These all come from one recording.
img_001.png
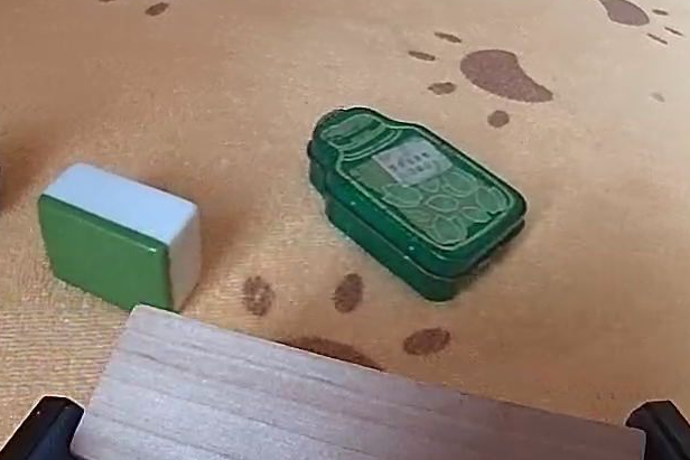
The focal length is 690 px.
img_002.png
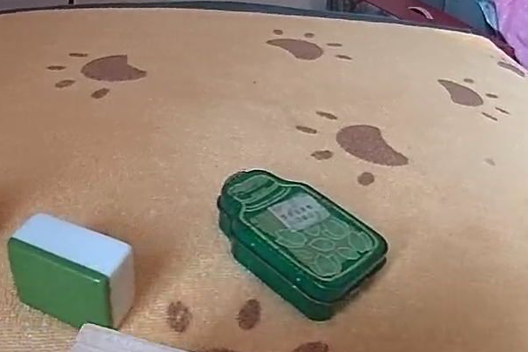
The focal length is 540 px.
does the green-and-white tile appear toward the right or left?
left
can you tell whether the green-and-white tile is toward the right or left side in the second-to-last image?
left
